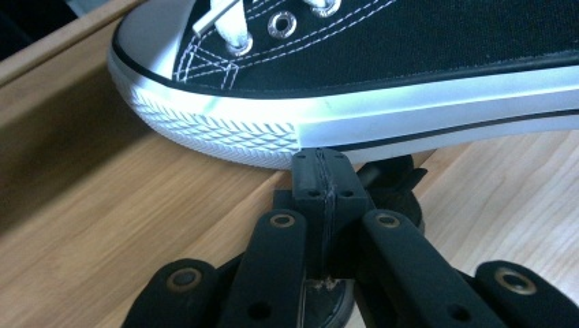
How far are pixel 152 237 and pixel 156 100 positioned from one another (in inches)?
2.23

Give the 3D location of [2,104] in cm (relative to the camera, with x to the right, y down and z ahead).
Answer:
(-18.0, -3.7, 18.4)

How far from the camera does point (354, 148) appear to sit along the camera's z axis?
0.333 feet

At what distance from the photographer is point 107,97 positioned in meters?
0.171

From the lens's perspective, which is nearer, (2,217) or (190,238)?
(190,238)

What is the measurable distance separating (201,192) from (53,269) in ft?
0.218

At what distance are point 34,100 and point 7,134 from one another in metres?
0.026

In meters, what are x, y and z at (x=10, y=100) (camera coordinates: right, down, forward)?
(-0.175, -0.040, 0.185)

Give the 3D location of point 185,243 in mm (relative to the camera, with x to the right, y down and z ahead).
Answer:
(-41, 31, 115)

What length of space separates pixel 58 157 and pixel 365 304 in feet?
0.542

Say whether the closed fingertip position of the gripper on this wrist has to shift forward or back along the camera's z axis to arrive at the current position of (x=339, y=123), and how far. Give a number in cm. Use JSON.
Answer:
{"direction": "back", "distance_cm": 2.1}

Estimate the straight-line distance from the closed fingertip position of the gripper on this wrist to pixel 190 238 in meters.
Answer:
0.053

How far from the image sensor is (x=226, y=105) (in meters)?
0.116

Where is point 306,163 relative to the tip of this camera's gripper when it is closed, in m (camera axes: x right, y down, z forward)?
(-0.004, -0.008, -0.022)

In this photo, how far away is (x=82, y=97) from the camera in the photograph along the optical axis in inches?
6.87

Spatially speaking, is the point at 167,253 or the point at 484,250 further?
the point at 484,250

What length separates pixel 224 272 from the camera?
0.210ft

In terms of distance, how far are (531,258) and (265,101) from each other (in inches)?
11.07

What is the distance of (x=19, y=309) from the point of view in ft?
0.373

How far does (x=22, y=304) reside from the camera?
0.376ft

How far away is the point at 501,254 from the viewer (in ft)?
0.853

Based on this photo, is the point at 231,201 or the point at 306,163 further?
the point at 231,201

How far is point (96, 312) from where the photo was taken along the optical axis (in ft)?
0.353

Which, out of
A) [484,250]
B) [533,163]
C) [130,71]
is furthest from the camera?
[533,163]

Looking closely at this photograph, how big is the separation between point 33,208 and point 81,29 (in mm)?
140

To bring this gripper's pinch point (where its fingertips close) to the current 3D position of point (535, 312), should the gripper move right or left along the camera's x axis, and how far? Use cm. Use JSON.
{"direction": "right", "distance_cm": 3.0}

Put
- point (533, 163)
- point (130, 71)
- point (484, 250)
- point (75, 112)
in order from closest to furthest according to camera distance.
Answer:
1. point (130, 71)
2. point (75, 112)
3. point (484, 250)
4. point (533, 163)
